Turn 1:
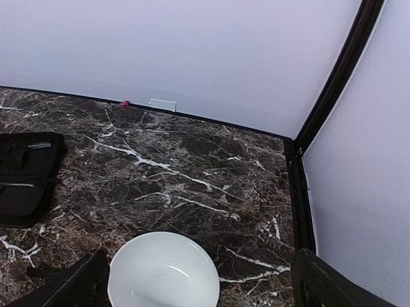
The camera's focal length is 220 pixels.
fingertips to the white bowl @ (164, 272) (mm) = 177
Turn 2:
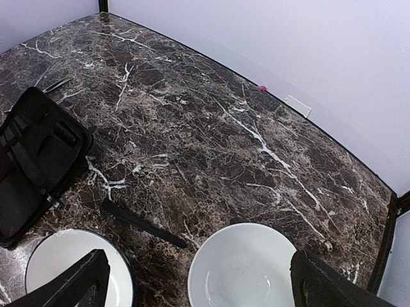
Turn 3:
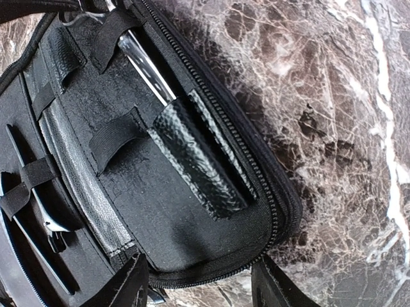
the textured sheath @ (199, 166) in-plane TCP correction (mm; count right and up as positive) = -1, 42
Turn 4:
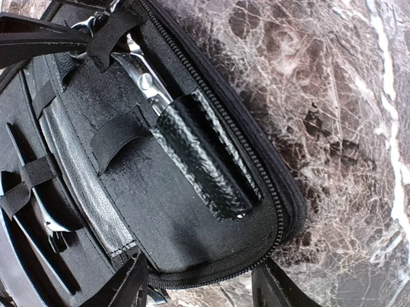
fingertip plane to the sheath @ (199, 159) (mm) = 19
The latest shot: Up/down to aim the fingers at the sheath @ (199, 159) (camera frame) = up
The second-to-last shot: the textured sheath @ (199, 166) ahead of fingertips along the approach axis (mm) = 20
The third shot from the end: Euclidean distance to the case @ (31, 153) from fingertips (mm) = 309
